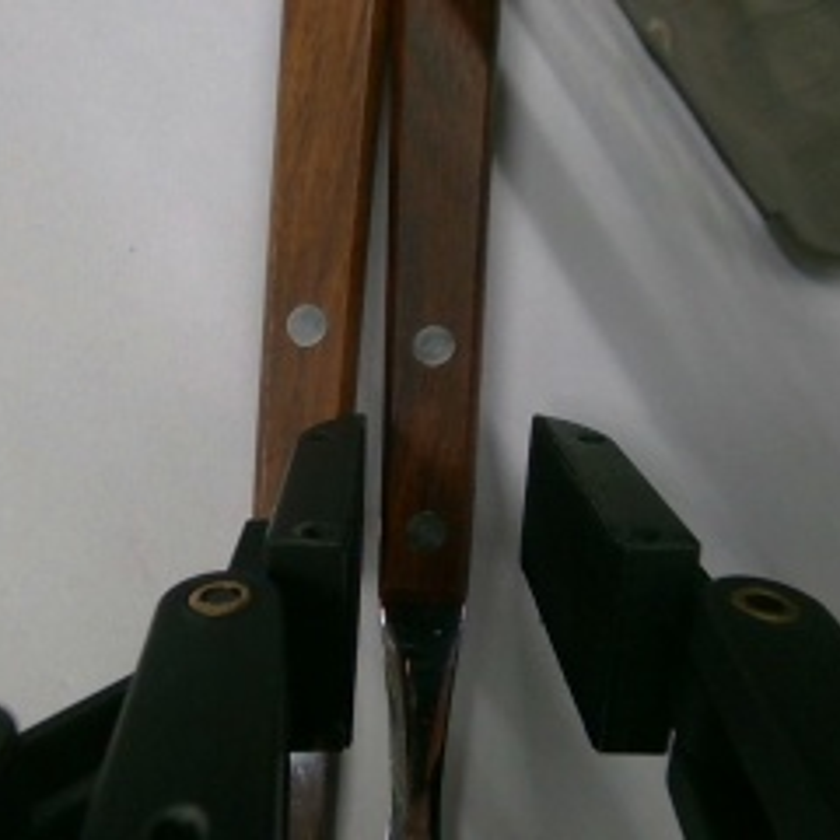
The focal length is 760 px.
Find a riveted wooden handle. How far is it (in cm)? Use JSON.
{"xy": [313, 187], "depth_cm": 11.1}
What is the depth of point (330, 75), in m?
0.111
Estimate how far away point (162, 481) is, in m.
0.120
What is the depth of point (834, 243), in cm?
10.6
